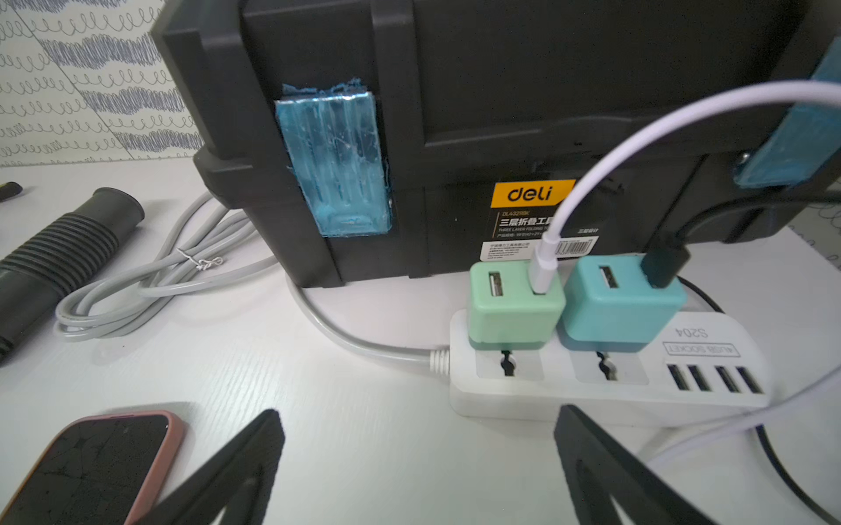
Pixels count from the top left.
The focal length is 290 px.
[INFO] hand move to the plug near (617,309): 8.7 cm right, 1.2 cm up, 4.3 cm forward
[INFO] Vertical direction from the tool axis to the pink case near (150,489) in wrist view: down
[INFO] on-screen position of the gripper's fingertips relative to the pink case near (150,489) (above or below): above
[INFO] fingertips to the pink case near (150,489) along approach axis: 2.6 cm
